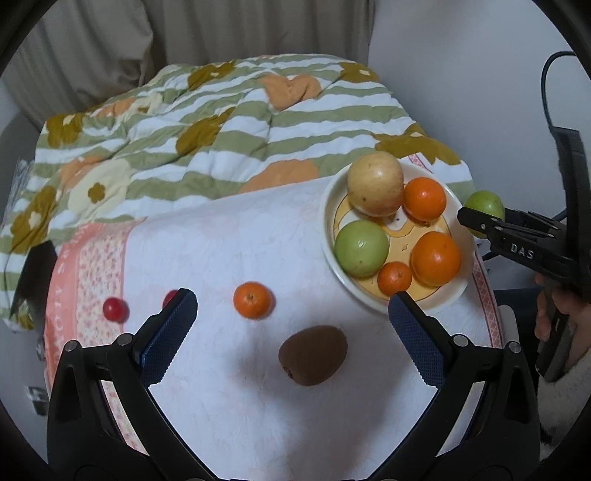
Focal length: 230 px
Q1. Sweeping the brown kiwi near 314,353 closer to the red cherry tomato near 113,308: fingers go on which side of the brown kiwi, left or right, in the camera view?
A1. right

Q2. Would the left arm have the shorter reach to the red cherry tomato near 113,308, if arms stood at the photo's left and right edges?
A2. yes

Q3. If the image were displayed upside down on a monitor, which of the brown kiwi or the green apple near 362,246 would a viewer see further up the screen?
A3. the brown kiwi

